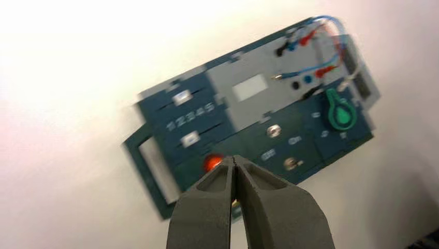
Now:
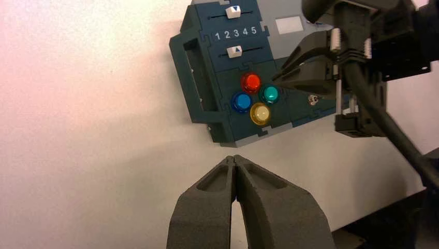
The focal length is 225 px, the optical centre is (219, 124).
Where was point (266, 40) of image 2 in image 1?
[226, 113]
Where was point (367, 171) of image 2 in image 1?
[385, 205]
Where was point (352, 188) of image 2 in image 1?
[368, 228]
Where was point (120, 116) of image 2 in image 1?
[103, 209]
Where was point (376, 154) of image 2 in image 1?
[393, 184]
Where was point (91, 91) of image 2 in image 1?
[72, 191]
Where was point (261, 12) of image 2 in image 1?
[215, 85]
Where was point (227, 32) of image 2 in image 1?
[180, 119]
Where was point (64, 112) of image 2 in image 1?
[52, 217]
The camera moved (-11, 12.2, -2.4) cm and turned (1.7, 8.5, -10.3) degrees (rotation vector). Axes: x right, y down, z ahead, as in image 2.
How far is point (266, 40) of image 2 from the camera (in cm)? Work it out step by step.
Same point in image 1: (226, 113)
Lens distortion: small
Without the rotation = (226, 113) rotated by (-1.7, -8.5, 10.3) degrees = (194, 118)
Shift in y = 118 - 40 = 78 px
Pixels from centre = 118 - 124 = -6 px
Depth = (focal length * move down - pixels from centre * move ahead) / shift = (225 * 12.2 - (-6) * (-2.4)) / 78 = (2745 - 14.4) / 78 = 2730.6 / 78 = 35.0 cm
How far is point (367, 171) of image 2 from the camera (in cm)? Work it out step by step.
Same point in image 1: (385, 205)
Lens distortion: small
Without the rotation = (385, 205) rotated by (-1.7, -8.5, 10.3) degrees = (324, 229)
Shift in y = 229 - 171 = 58 px
Pixels from centre = 229 - 124 = 105 px
Depth = (focal length * move down - pixels from centre * move ahead) / shift = (225 * 12.2 - 105 * (-2.4)) / 58 = (2745 - (-252)) / 58 = 2997 / 58 = 51.7 cm
